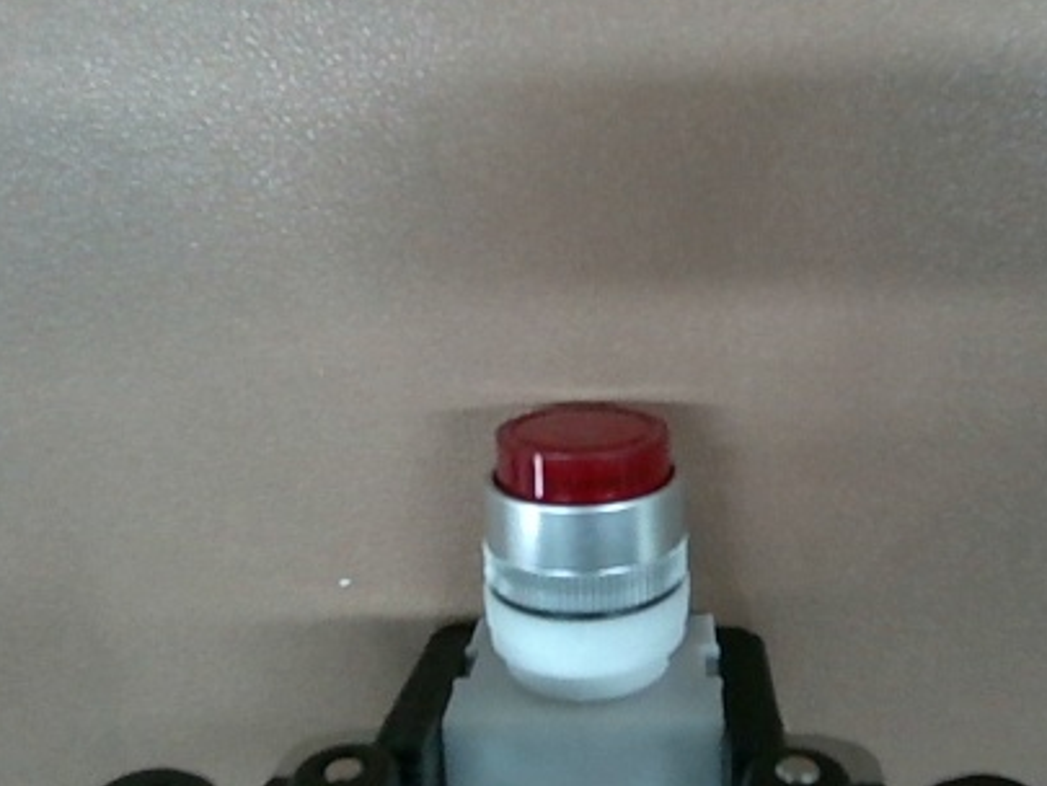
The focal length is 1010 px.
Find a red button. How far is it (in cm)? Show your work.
Pixel: (580, 453)
Opposite edges: (497, 453), (670, 453)
Span in pixels = 670 - 497 = 173 px
True span ~ 2.3 cm
Distance = focal length * true span / span in pixels = 1010 * 2.3 / 173 = 13.4 cm
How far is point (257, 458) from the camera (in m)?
0.15
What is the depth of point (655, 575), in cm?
13.0
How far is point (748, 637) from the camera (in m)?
0.16
